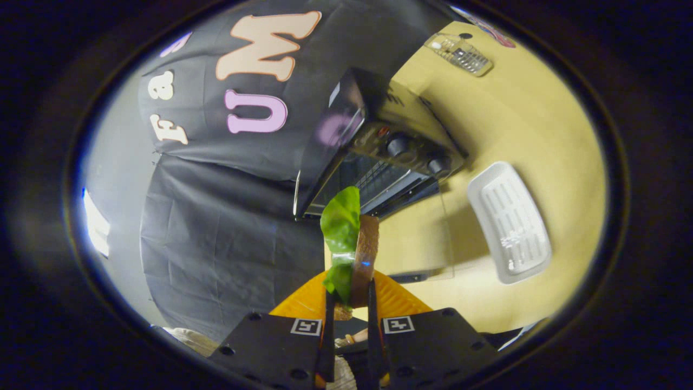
range to the sandwich at x=360, y=260 (centimeters)	12
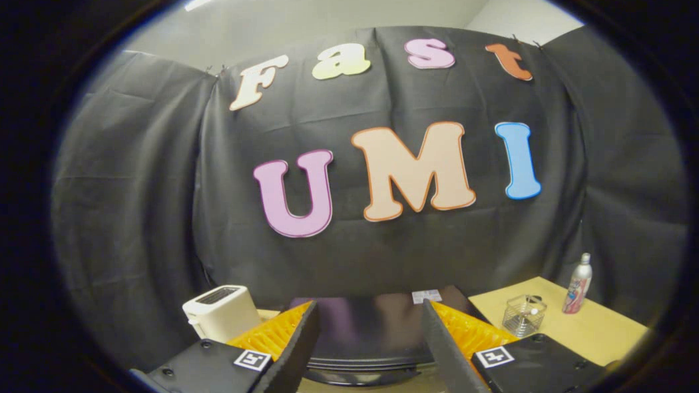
range to the toaster oven at x=370, y=348 (centimeters)	19
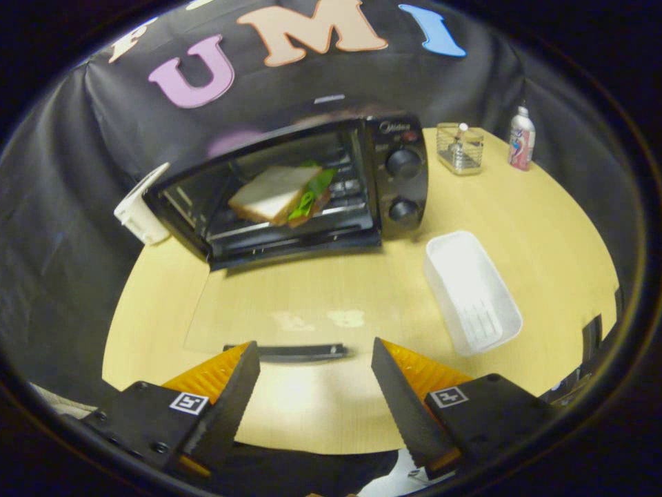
range to the small white box at x=140, y=206 (centimeters)	38
